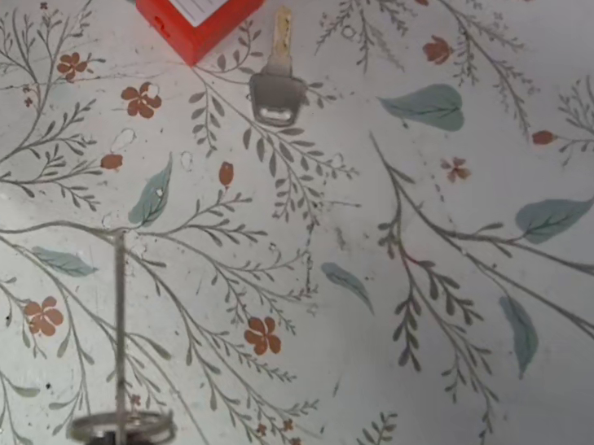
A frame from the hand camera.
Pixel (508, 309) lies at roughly 0.25 metres from the camera.
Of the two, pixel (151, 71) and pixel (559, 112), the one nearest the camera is pixel (151, 71).
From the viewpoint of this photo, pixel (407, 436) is 0.24 metres away.
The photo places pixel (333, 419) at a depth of 0.23 metres.
